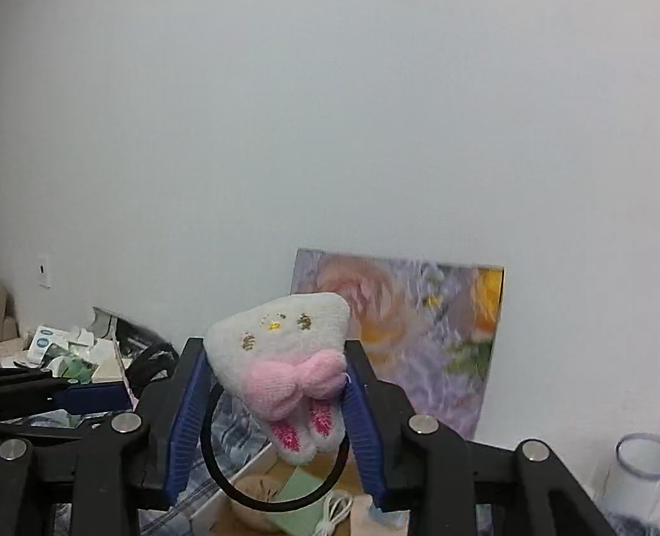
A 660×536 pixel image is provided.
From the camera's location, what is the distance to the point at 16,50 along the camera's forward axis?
898 mm

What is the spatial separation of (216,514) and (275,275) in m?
0.36

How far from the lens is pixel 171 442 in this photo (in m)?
0.07

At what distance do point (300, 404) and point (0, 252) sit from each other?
4.922 feet

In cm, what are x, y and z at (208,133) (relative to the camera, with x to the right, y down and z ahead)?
(-20.9, -23.8, 63.5)

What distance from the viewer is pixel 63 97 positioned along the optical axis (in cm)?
79.7

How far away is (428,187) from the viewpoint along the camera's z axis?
0.51m

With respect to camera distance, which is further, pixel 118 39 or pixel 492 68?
pixel 118 39

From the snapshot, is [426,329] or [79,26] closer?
[426,329]

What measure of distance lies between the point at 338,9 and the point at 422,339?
50.4cm

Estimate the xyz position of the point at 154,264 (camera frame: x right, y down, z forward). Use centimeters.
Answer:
(-34.2, -0.4, 71.1)

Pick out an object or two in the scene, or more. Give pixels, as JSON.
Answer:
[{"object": "plush hair tie", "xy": [284, 370]}]

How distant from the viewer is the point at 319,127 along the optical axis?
0.56m

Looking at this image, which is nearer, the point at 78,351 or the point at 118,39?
the point at 78,351

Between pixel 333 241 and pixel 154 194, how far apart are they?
1.253ft

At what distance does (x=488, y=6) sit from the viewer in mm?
436

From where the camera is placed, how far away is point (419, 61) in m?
0.49

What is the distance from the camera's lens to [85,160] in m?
0.78
